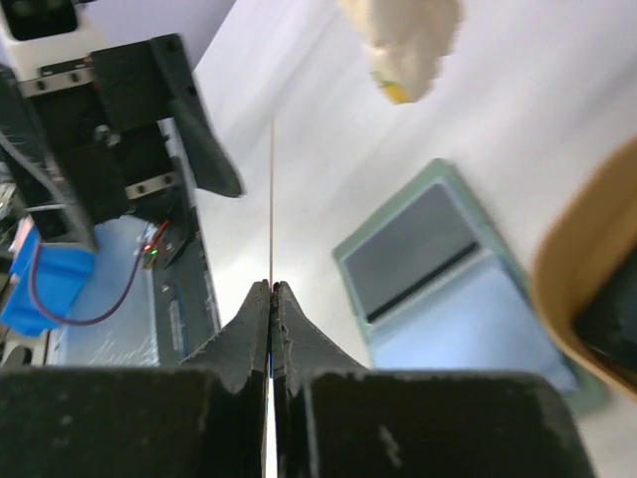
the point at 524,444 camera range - 32 millimeters
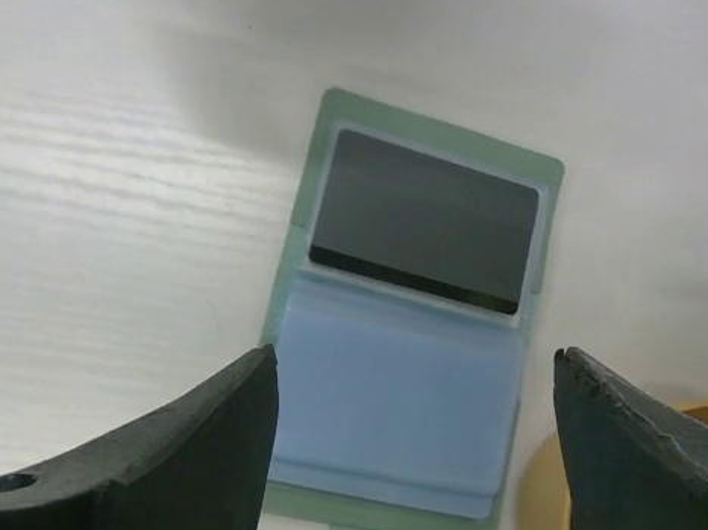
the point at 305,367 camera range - 239 millimeters
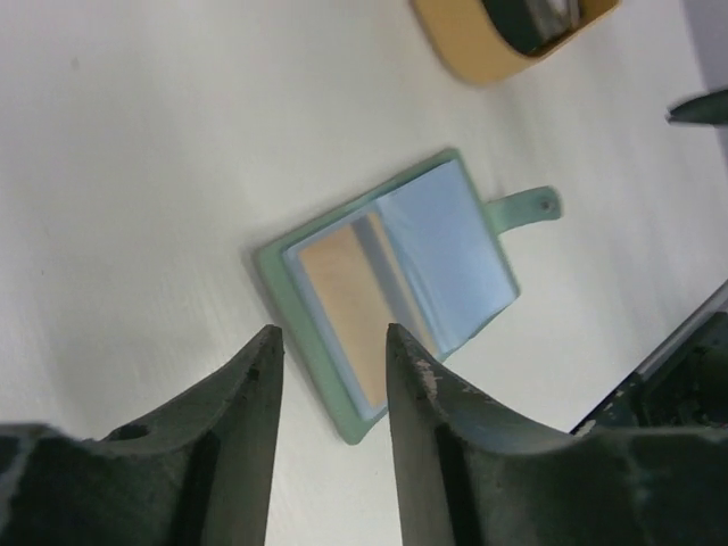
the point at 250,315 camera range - 218 millimeters
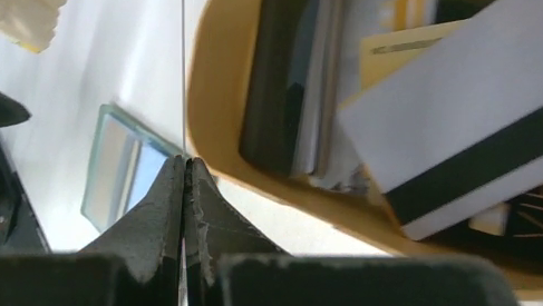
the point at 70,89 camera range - 467 millimeters
